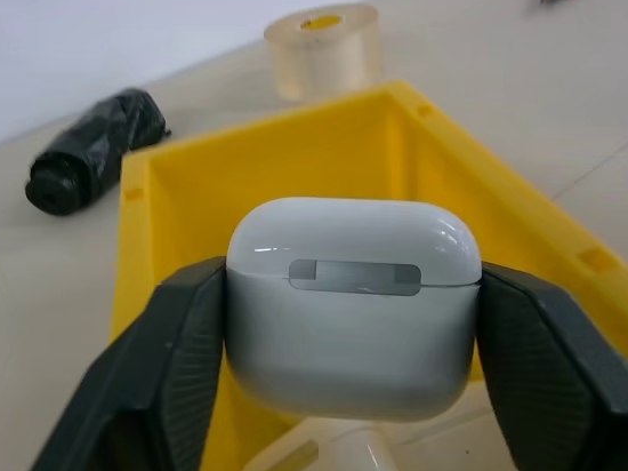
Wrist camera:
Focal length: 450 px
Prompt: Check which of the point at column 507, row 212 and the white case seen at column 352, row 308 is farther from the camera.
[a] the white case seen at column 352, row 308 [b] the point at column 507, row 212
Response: b

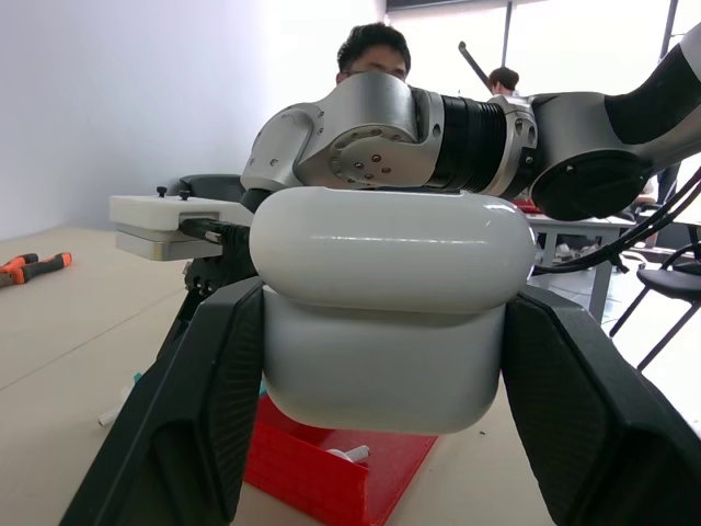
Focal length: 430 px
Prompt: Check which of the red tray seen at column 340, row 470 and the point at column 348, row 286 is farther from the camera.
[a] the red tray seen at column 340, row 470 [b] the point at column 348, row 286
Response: a

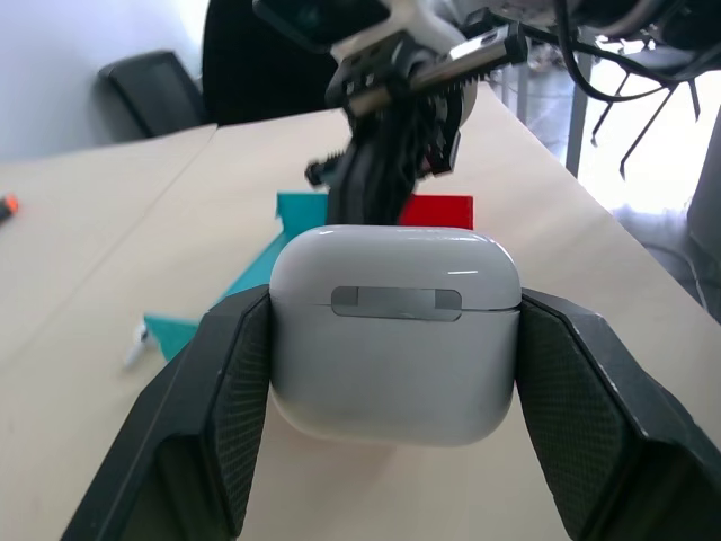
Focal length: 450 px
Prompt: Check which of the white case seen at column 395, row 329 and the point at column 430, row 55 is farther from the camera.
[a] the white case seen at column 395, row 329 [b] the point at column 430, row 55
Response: b

